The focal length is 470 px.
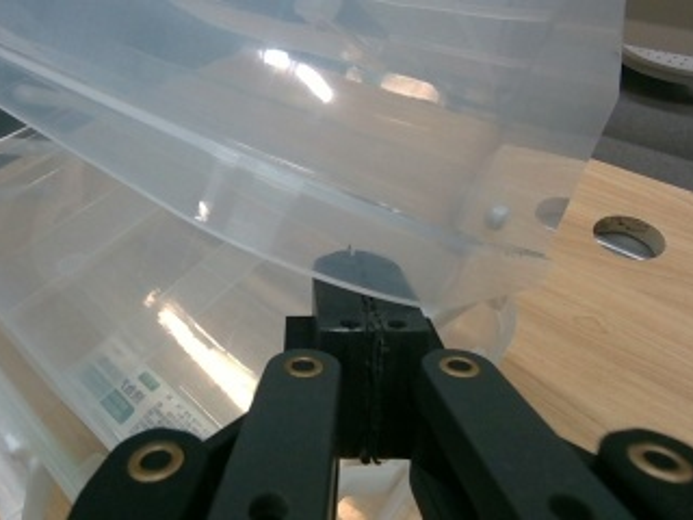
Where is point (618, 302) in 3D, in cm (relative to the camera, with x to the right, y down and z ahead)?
(18.8, 2.9, 34.1)

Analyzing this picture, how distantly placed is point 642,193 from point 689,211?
0.036 m

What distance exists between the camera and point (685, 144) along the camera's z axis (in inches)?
57.76

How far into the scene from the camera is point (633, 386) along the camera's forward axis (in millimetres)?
297

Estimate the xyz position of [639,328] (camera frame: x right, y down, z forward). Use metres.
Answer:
(0.193, 0.045, 0.325)

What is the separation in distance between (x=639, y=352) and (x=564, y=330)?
0.147 ft

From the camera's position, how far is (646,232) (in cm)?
38.8

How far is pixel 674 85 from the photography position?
1699 millimetres

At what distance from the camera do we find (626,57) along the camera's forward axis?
168.1cm

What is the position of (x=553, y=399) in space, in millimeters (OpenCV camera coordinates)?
(124, 84, 293)

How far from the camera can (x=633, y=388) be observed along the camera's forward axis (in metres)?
0.296

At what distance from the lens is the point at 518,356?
313mm

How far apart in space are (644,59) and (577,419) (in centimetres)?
176.1

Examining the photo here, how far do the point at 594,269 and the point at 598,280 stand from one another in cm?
1.0

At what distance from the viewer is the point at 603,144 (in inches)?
58.67

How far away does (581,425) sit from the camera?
28.1 centimetres
